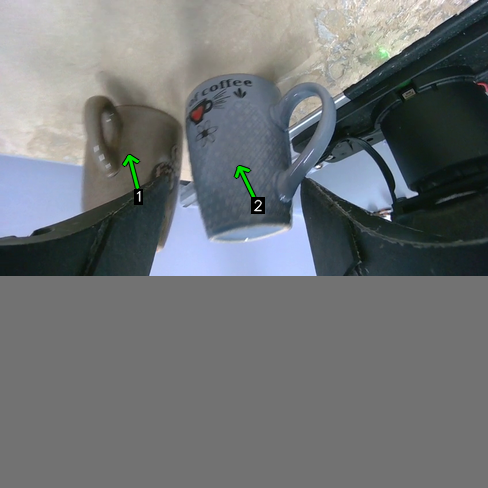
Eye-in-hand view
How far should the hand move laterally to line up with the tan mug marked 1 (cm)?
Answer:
6.2 to the left
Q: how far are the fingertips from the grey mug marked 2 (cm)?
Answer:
2.6
